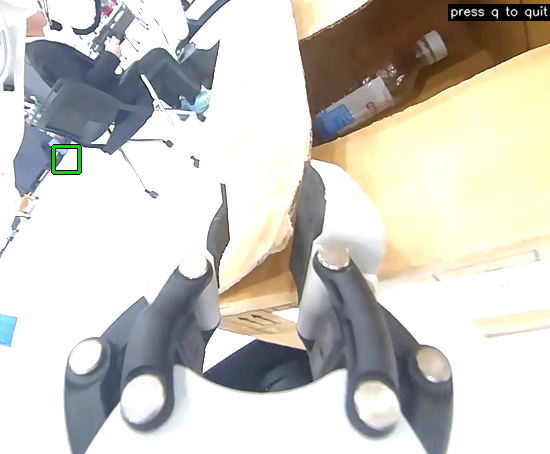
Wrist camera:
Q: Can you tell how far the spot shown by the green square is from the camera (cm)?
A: 398cm
